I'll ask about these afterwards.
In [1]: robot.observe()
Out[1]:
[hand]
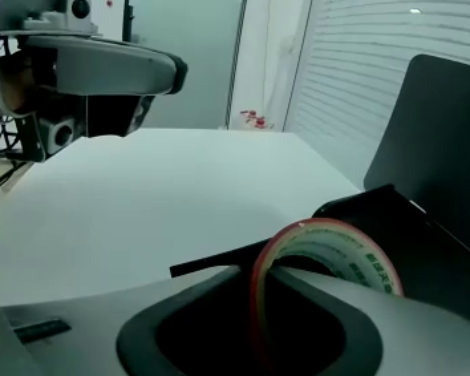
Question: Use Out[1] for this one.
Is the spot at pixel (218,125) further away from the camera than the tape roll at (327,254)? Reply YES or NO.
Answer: YES

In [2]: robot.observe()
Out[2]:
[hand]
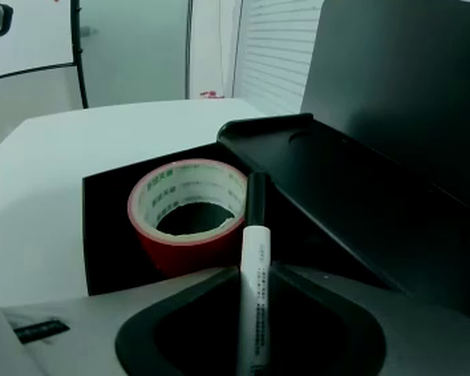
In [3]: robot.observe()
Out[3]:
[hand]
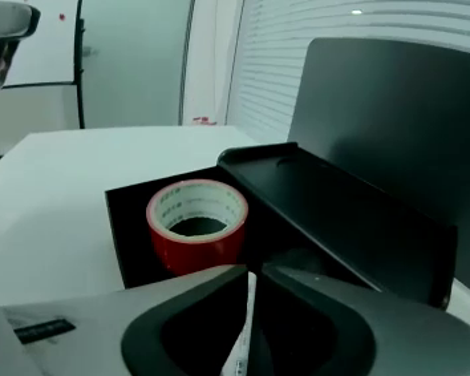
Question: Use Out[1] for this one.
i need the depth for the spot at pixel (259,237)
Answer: 24.2 cm

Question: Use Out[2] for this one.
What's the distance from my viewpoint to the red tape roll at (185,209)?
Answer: 19.3 cm

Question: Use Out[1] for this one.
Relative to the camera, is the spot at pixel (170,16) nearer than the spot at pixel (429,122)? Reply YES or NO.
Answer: NO

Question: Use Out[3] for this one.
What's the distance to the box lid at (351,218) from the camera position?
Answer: 16.1 cm

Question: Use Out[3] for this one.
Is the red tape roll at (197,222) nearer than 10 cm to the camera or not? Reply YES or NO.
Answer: NO

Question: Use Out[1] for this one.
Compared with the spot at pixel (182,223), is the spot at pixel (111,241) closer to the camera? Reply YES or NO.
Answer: YES

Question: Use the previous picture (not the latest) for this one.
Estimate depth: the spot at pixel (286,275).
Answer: 9.5 cm

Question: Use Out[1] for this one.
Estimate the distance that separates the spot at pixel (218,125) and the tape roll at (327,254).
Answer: 153.5 cm

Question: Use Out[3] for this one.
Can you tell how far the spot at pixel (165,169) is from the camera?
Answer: 34.7 cm

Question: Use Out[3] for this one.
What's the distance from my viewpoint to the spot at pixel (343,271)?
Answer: 12.1 cm

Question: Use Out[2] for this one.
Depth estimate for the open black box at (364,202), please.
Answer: 12.4 cm

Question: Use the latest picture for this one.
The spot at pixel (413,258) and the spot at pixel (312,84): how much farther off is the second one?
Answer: 17.9 cm

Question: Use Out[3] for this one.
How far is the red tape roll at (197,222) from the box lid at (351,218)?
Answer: 15.9 cm

